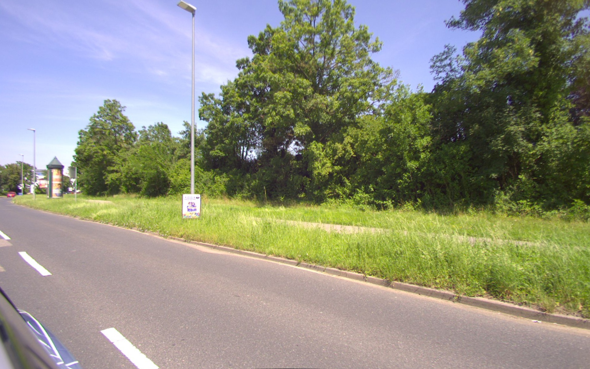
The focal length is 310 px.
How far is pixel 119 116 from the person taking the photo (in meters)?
54.3

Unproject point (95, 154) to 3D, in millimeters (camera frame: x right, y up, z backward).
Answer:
(-34454, 4968, -54073)

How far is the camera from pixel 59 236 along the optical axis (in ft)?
30.2

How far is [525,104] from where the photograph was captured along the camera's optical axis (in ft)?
47.1

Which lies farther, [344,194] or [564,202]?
[344,194]

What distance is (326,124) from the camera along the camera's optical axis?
2661 cm

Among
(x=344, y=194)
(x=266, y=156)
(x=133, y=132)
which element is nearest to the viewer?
(x=344, y=194)

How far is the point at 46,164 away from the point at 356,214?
38796 mm

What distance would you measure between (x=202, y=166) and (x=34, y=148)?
18524mm

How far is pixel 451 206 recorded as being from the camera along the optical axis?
16470 millimetres

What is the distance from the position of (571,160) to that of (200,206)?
51.4 ft

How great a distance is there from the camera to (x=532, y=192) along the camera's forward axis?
14552mm

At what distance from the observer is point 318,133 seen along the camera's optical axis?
2460cm

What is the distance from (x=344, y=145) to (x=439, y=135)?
19.1 ft

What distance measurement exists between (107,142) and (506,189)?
2431 inches

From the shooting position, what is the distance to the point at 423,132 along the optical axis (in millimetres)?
18481

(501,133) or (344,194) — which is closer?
(501,133)

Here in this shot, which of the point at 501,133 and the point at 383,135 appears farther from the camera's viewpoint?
the point at 383,135

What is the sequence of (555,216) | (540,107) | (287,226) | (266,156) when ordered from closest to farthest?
(287,226) < (555,216) < (540,107) < (266,156)

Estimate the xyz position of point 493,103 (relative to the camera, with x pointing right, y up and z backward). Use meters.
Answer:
(10.01, 3.83, -15.09)

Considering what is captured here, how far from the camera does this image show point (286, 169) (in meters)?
26.7

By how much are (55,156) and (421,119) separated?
134 feet

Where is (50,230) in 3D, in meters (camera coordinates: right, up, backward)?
(-8.32, -1.60, -10.64)
